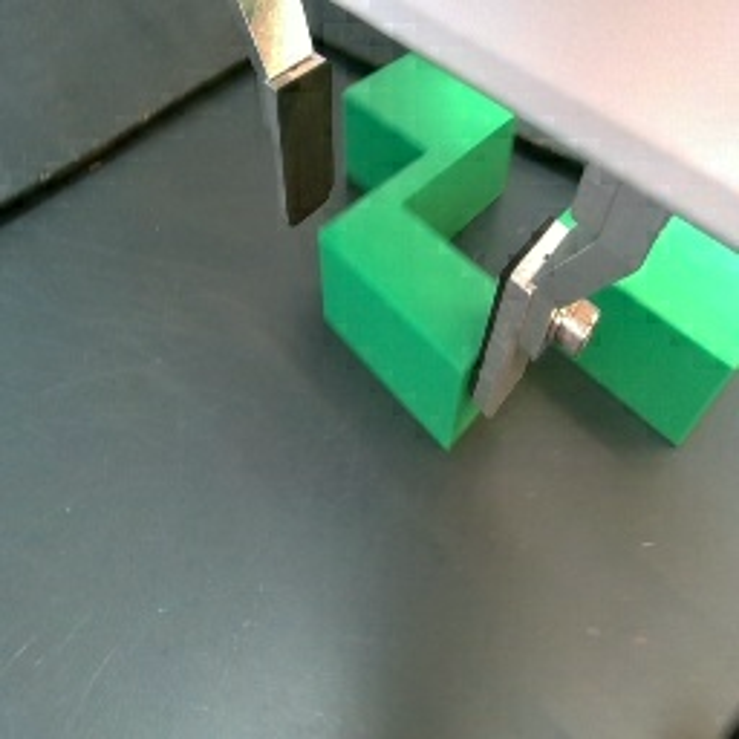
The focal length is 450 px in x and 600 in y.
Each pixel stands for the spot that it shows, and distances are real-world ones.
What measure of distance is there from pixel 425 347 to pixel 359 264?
3.1 centimetres

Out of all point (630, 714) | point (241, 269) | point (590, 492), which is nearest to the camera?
point (630, 714)

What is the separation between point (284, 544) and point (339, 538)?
0.016 metres

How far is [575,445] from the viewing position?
0.473 ft

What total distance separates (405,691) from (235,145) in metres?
0.203

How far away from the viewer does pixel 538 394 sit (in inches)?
6.07

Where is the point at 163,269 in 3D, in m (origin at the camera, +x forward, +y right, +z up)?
(0.186, -0.081, 0.032)

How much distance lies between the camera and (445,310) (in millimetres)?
132

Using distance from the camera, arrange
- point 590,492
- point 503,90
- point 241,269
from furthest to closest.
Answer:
1. point 241,269
2. point 590,492
3. point 503,90

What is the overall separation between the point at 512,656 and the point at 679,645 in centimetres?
4.4

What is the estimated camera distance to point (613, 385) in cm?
15.3

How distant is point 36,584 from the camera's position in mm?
124

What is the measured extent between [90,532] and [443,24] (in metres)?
0.134

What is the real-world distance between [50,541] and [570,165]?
0.774 ft

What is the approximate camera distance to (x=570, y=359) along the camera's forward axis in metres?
0.161

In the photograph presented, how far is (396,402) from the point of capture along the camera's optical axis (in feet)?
0.501

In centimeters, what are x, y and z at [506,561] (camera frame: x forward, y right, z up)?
(12.6, 4.1, -4.0)

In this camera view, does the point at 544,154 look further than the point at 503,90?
Yes

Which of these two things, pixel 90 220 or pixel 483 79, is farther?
pixel 90 220

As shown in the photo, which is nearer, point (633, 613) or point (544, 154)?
point (633, 613)

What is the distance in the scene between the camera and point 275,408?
152mm

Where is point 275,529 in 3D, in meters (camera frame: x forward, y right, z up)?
(0.131, -0.025, -0.034)

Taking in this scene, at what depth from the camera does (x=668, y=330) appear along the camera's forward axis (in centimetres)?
13.2
